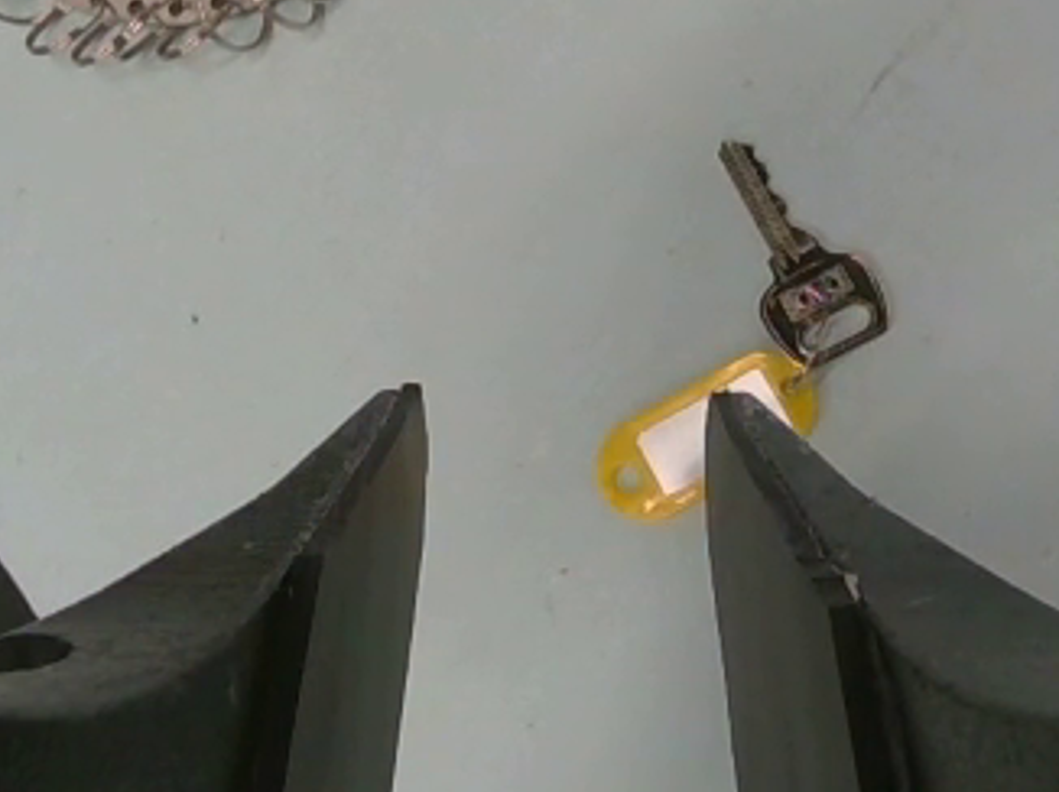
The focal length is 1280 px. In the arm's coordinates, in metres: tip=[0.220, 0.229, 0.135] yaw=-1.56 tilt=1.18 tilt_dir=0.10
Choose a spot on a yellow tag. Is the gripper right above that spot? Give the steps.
Yellow tag: pixel (648, 469)
Going straight down, the gripper lands at: (703, 514)
Error right in the picture ≈ -0.011 m
Error up in the picture ≈ 0.010 m
Picture right, in the arm's axes = (cos(yaw), sin(yaw)) = (cos(-1.56), sin(-1.56)) = (0.011, -1.000)
Picture up, in the arm's axes = (-sin(yaw), cos(yaw)) = (1.000, 0.011)
Move = error right × picture right + error up × picture up = -0.011 × (0.011, -1.000) + 0.010 × (1.000, 0.011) = (0.010, 0.011) m
New position = tip + move = (0.220, 0.229) + (0.010, 0.011) = (0.230, 0.240) m
Distance to move = √(0.010² + 0.011²) = 0.015 m
Lined up (within 0.02 m)? 0.015 < 0.02, so yes
